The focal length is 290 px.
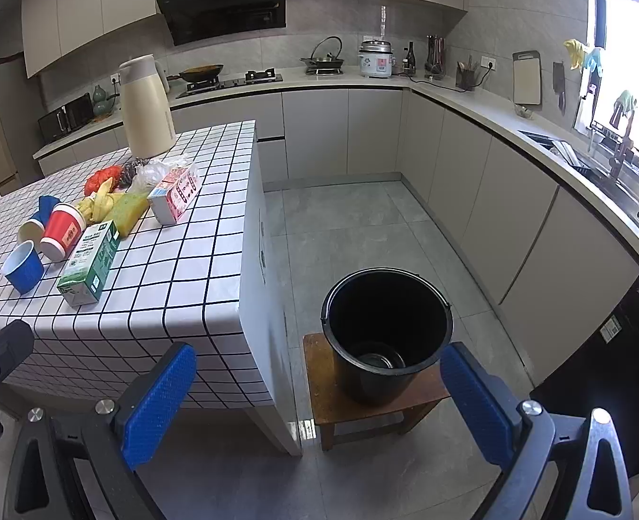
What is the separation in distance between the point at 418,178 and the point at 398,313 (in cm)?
151.7

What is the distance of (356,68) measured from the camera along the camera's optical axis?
79.39 inches

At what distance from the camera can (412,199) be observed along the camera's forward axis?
2.036 m

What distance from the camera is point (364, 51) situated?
63.69 inches

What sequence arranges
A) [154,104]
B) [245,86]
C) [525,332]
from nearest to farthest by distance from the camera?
[154,104] < [525,332] < [245,86]

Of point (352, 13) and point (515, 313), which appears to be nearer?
point (515, 313)

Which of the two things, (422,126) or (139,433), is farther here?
(422,126)

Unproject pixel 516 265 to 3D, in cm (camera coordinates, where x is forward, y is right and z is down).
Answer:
(105.7, 86.2, 2.4)

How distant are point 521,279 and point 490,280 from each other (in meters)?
0.233

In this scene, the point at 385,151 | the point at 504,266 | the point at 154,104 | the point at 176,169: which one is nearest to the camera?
the point at 176,169

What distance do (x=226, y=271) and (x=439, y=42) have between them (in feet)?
8.369

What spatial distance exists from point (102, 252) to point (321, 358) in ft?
1.837

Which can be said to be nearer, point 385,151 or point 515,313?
point 515,313

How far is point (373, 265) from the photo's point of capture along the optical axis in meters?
1.565

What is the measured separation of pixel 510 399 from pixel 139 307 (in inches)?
13.08

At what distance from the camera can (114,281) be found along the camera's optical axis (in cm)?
30.4

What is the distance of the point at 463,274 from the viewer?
1489 mm

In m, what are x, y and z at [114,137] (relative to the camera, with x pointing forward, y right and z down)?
(1.548, -1.461, -0.870)

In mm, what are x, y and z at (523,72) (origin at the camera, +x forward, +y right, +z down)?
(1166, 1261, -1144)

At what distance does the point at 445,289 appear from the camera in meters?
1.418

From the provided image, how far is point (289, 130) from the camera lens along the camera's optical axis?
71.95 inches

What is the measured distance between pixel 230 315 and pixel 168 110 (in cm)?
60.7

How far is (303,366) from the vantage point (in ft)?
3.748
